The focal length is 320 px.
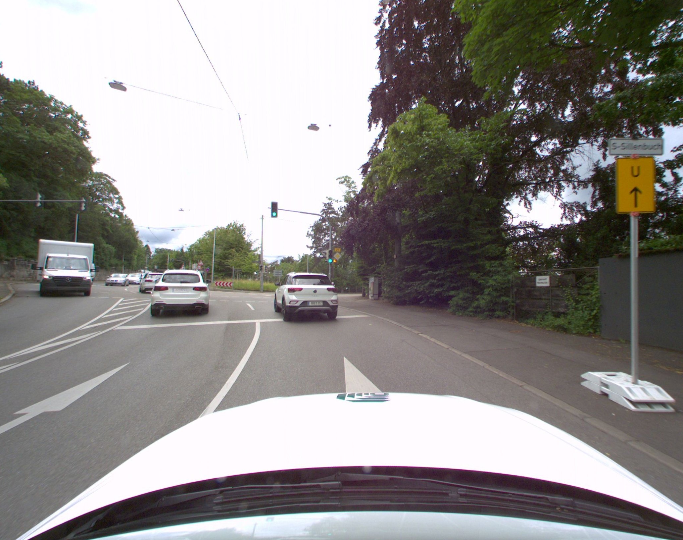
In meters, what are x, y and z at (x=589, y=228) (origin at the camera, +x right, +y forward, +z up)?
(8.79, 10.92, 1.46)

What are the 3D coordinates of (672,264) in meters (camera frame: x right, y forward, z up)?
(6.28, 5.75, 0.10)

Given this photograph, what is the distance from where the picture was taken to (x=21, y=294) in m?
18.5

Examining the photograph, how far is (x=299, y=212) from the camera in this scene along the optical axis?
68.8 ft

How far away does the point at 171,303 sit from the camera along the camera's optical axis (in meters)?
10.7

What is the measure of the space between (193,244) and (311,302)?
3093 inches

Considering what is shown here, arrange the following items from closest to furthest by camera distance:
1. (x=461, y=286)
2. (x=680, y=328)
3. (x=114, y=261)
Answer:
(x=680, y=328) → (x=461, y=286) → (x=114, y=261)

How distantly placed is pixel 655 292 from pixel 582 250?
493 cm

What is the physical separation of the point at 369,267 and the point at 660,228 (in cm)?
1448

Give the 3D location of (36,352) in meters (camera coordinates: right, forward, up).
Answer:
(-6.22, 6.93, -1.66)

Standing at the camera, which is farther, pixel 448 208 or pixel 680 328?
pixel 448 208

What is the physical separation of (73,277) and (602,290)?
23010mm

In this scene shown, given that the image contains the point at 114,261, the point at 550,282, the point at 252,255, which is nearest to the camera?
the point at 550,282

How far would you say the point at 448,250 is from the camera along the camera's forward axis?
12511mm

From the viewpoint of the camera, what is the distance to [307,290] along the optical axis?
31.7 ft

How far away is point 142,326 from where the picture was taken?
32.3ft

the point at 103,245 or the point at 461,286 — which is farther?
the point at 103,245

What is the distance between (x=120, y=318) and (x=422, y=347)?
10139 millimetres

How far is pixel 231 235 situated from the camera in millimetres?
58606

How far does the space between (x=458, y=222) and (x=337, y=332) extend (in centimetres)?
751

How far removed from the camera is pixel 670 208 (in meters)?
9.39

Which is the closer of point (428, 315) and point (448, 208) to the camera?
point (428, 315)

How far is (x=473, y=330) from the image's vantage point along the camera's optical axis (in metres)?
8.09
